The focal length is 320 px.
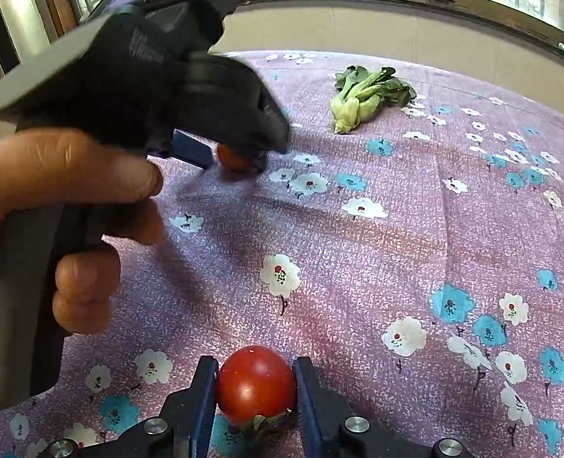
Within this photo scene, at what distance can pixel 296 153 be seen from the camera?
0.252 metres

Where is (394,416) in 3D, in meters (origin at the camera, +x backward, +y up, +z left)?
(-0.103, -0.070, -0.046)

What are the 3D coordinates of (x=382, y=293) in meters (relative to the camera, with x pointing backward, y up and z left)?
(-0.147, -0.030, -0.049)

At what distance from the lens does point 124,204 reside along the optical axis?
11.0 centimetres

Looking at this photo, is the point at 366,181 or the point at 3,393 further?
the point at 366,181

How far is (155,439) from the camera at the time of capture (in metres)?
0.061

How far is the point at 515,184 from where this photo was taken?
215mm

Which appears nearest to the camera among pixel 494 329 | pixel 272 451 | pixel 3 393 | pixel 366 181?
pixel 3 393

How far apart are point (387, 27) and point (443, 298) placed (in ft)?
3.686

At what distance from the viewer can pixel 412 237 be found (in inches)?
6.85

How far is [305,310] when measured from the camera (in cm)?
14.0

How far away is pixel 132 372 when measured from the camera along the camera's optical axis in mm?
130

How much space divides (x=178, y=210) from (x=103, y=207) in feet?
0.362

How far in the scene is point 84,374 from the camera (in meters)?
0.129

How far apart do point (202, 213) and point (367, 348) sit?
0.436 ft

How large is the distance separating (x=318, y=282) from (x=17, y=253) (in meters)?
0.125

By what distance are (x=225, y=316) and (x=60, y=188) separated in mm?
99

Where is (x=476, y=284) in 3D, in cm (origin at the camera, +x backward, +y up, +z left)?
(-15.1, -2.6, -10.8)

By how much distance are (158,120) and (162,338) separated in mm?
104

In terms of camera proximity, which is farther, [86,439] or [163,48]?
[86,439]

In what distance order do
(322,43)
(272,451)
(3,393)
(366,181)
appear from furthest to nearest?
(322,43), (366,181), (272,451), (3,393)

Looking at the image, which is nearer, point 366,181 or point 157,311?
point 157,311

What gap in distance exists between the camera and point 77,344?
0.467 feet
